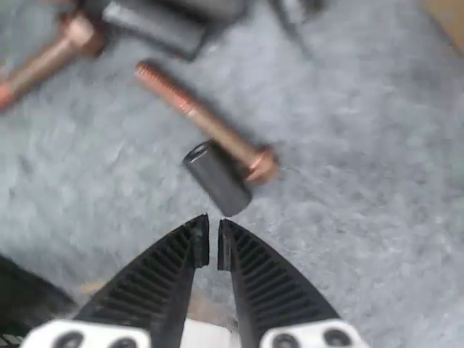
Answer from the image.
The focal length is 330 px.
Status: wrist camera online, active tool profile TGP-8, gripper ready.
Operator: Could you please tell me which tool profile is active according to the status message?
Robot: The active tool profile is TGP-8.
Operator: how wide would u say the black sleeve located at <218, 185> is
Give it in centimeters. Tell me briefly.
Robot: 1.6 cm wide.
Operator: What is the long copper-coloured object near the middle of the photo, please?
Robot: It is a bolt.
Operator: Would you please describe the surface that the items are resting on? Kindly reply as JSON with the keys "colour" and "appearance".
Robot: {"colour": "grey", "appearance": "mottled, with lighter patches"}
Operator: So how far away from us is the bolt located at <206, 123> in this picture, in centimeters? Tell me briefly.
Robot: Close to 14.4 cm.
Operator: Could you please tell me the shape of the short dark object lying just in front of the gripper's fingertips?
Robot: It is a short cylinder with an opening visible at one end.
